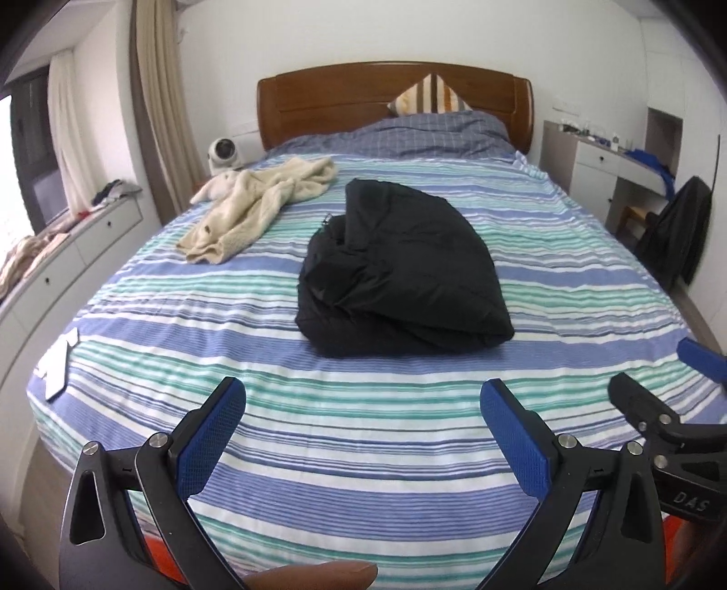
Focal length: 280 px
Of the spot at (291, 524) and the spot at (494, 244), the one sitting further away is the spot at (494, 244).
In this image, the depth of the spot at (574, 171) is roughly 118.4 centimetres.
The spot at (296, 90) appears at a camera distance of 138.8 centimetres.
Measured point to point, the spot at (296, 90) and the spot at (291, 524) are 200.7 centimetres apart.
